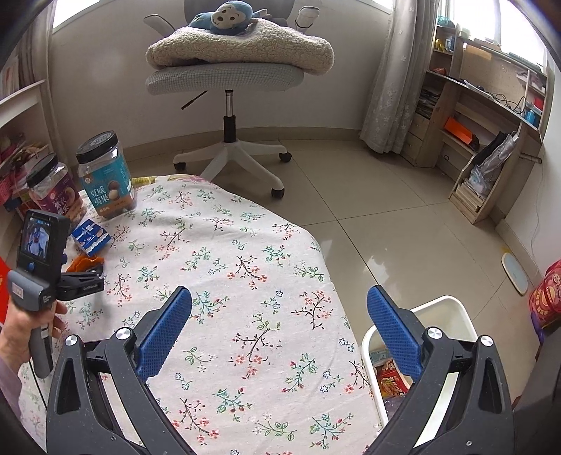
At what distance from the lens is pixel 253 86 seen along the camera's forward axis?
0.504 metres

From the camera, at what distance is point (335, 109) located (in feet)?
4.086

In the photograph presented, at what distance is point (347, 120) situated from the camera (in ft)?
4.321

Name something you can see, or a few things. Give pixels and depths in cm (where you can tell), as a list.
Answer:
- office chair [228, 87]: 49.1 cm
- white trash bin [449, 308]: 27.4 cm
- peel [84, 262]

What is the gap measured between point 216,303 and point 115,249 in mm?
216

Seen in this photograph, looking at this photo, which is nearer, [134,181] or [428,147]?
[134,181]

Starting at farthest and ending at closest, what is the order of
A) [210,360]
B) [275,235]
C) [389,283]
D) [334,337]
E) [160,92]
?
[389,283]
[160,92]
[275,235]
[334,337]
[210,360]

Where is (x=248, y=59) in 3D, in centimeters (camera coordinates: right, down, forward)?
(-8.4, -44.8, 43.8)

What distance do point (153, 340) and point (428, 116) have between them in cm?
160.4

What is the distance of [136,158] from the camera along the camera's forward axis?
3.452 feet

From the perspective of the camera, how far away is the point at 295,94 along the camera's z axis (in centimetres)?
111.8

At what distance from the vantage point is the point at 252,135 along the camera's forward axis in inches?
48.29

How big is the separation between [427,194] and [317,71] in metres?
0.945

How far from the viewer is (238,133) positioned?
1189mm

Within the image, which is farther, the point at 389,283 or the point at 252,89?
the point at 389,283

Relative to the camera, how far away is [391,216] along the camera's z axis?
0.845 meters

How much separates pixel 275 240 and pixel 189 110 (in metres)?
1.071

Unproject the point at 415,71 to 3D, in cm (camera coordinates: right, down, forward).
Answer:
(80.8, -94.5, 83.8)
